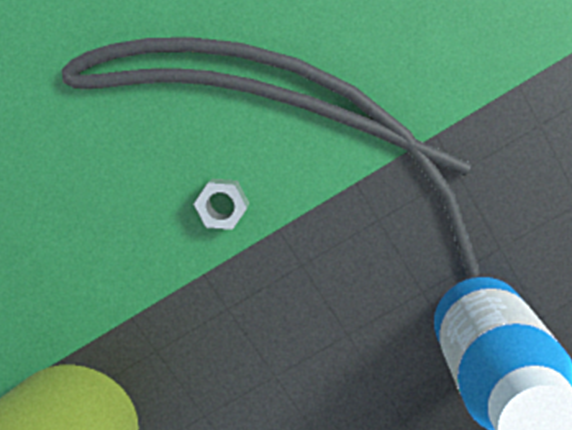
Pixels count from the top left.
Compared with the bottle near (510, 371), is the spot at pixel (217, 56) closer to the camera? (yes/no)
Answer: no
Say how far the nut near (215, 217) is from the spot at pixel (94, 82). Report lengths in cm. Just the number.
Answer: 7.3
What's the depth of the nut near (215, 217) in this frame, in cm? Just the number.
Answer: 27.2
Report the depth value at the spot at pixel (154, 373). Report lengths in cm. Just the number.
Answer: 30.0
What's the length of the vector from the spot at pixel (217, 56) to the bottle near (510, 371), in cm? Just the number.
Answer: 16.8
The spot at pixel (94, 82) — depth, in cm? Just the number.
Answer: 26.2
How far from the camera would you say the spot at pixel (528, 46) is, in cm? Just the number.
Answer: 25.5
